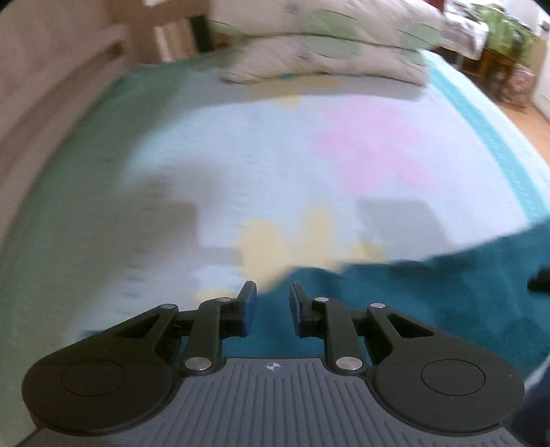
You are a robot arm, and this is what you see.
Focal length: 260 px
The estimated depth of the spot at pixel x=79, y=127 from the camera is 0.596 m.
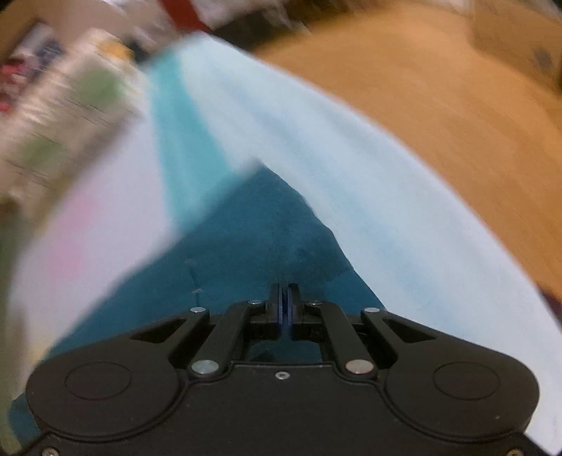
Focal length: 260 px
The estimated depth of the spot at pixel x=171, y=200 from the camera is 0.364 m.
